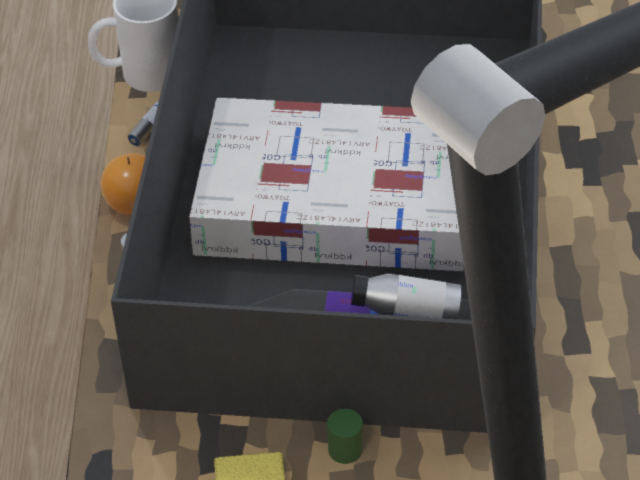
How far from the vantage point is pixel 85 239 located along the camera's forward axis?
269.4 centimetres

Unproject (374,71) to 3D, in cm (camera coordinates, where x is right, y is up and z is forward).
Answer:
(6.6, 20.5, 204.7)

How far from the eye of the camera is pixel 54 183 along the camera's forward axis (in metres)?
2.780

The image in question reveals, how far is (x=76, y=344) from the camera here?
2.550 meters

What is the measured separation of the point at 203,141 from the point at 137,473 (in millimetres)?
466

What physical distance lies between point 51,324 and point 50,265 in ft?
0.398

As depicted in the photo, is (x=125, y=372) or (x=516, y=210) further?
(x=125, y=372)

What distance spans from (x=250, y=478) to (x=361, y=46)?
66.5 centimetres

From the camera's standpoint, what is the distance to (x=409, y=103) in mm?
2008

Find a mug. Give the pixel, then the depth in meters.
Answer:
(140, 40), 1.977 meters

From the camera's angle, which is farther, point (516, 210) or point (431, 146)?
point (431, 146)

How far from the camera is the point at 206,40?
204.1 centimetres

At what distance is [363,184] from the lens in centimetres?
182.8

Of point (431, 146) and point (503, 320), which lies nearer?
point (503, 320)

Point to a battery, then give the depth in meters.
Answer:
(143, 127), 1.971 meters

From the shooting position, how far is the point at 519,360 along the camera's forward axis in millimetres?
1190

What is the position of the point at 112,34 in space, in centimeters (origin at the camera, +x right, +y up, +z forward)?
(-37.3, 37.0, 302.8)

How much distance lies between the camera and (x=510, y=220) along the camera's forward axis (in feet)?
3.490

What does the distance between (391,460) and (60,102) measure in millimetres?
1423
